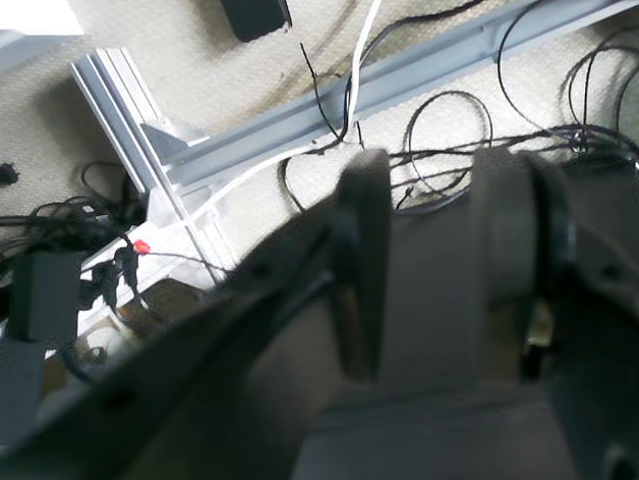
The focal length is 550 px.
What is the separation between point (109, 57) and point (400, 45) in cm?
44.0

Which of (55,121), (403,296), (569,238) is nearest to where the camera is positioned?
(569,238)

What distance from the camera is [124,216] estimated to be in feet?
3.271

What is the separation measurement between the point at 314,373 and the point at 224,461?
25 millimetres

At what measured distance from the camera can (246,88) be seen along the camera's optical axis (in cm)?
86.9

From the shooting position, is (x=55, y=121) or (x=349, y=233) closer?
(x=349, y=233)

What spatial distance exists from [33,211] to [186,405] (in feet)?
3.768

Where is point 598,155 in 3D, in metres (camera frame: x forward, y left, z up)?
(0.649, -0.356, 0.108)

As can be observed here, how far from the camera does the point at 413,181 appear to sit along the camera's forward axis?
2.652 feet

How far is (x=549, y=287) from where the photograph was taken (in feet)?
0.279

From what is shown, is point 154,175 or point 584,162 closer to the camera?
point 584,162

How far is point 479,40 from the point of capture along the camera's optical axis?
66.4 cm

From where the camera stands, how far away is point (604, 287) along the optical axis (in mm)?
74

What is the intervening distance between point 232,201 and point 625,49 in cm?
63.0

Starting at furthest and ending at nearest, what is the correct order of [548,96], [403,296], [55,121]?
1. [55,121]
2. [548,96]
3. [403,296]

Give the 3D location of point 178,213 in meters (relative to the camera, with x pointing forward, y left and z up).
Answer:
(0.912, 0.206, 0.042)

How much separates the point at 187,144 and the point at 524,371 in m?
0.853

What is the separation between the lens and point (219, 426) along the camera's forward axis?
0.235 feet

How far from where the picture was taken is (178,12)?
2.852ft

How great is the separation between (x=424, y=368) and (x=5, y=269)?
97.3cm

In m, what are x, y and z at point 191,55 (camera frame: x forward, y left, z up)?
(0.887, 0.185, 0.279)

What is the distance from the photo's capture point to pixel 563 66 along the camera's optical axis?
671mm
